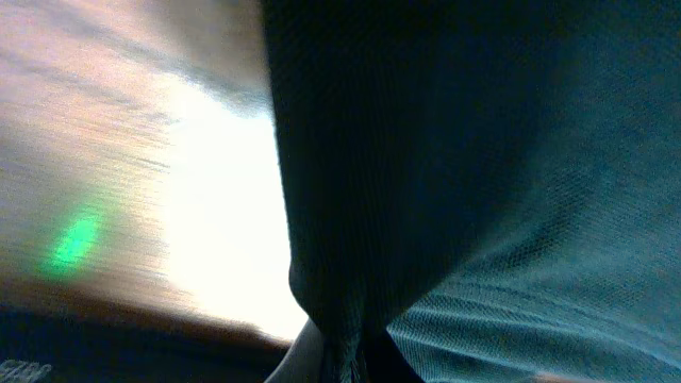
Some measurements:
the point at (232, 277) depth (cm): 11.6
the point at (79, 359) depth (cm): 14.1
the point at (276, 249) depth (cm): 10.6
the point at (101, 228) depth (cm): 10.0
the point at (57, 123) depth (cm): 7.4
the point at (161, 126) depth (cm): 7.4
